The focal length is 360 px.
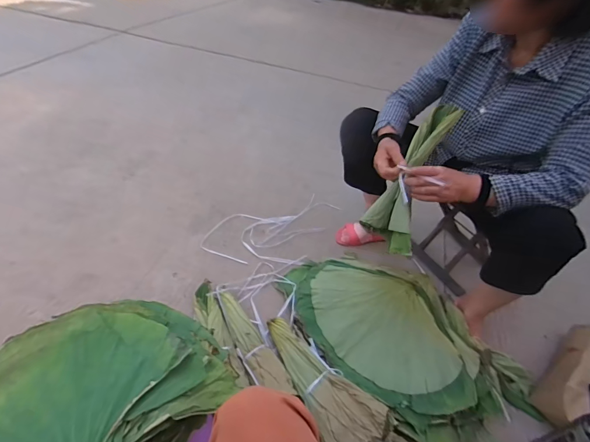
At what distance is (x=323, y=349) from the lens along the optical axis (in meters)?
1.082

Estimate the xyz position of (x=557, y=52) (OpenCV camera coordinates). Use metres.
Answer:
(0.584, -0.378, 0.834)

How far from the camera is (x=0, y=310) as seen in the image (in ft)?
3.363

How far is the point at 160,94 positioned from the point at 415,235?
2.055m

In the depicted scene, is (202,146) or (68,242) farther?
(202,146)

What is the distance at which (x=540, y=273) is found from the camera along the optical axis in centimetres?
88.7

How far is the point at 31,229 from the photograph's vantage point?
1.312 meters

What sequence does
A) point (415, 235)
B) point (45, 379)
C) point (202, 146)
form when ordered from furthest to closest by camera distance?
point (202, 146), point (415, 235), point (45, 379)

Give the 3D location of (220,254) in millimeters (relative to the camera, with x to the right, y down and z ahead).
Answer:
(-284, 126, 1332)

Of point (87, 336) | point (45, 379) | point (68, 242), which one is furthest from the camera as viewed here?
point (68, 242)

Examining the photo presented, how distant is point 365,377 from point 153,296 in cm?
69.2

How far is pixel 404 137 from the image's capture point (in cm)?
108.3

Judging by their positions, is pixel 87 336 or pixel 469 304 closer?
pixel 87 336

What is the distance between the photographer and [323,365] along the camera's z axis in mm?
1001

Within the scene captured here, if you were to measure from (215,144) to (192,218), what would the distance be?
30.35 inches

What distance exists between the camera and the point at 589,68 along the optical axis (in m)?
0.800

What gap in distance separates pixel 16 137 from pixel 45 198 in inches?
21.11

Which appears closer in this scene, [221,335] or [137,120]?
[221,335]

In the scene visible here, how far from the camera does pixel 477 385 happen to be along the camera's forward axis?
1013 mm

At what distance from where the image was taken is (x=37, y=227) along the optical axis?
1318 millimetres

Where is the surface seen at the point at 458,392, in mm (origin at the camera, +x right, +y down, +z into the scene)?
(444, 469, 999)

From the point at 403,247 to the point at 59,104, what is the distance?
7.138 ft

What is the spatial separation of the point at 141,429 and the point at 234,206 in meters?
1.004
